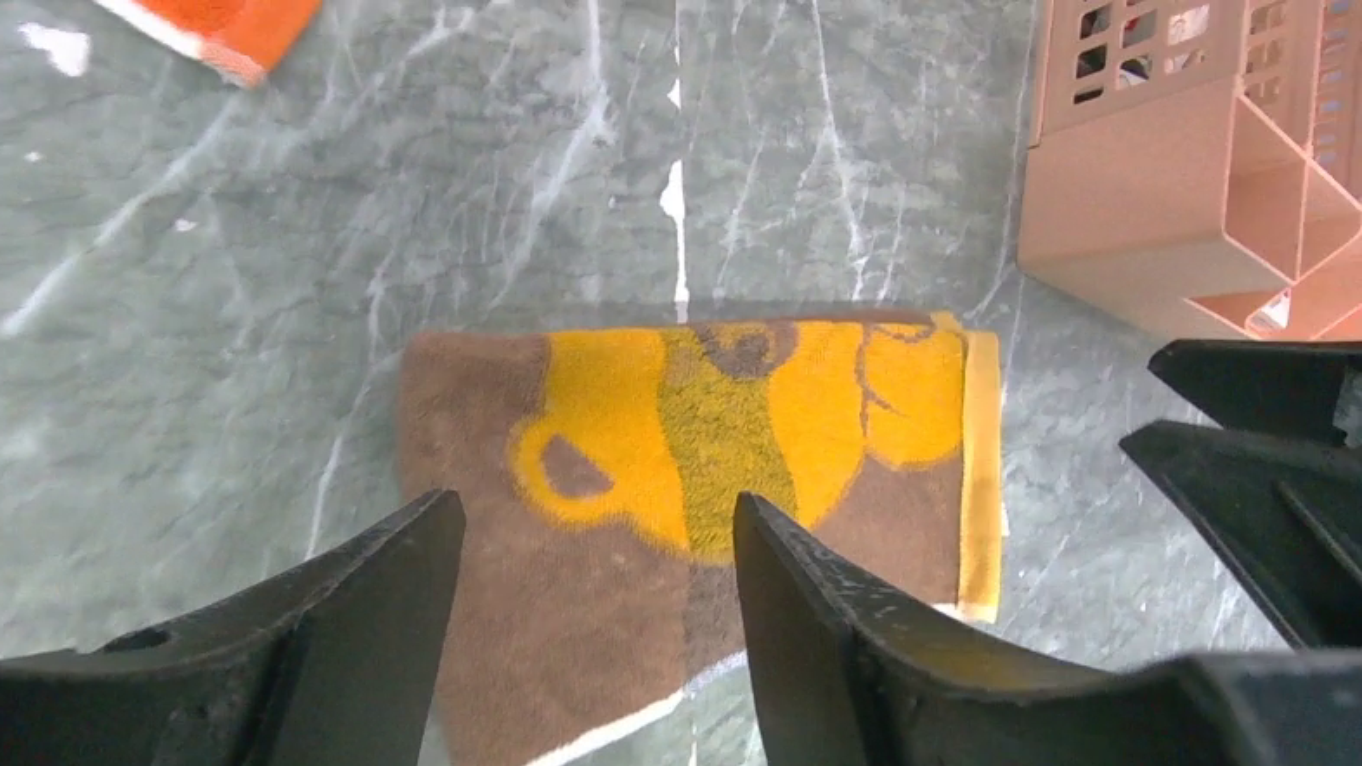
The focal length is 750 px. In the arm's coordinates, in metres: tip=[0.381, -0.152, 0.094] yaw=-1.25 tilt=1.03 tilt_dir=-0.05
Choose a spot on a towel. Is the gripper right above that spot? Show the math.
Towel: at (598, 434)
Going straight down, the gripper lands at: (479, 490)
Offset right in the picture ≈ 0.038 m
Offset up in the picture ≈ 0.016 m
Picture right, in the arm's axes = (cos(yaw), sin(yaw)) = (cos(-1.25), sin(-1.25)) = (0.315, -0.949)
Picture up, in the arm's axes = (-sin(yaw), cos(yaw)) = (0.949, 0.315)
Move = offset right × picture right + offset up × picture up = 0.038 × (0.315, -0.949) + 0.016 × (0.949, 0.315) = (0.027, -0.031) m
Goal = tip + move = (0.381, -0.152) + (0.027, -0.031) = (0.408, -0.183) m
Length of the move = √(0.027² + (-0.031)²) = 0.041 m
Lined up (within 0.02 m)? 0.041 ≥ 0.02, so no
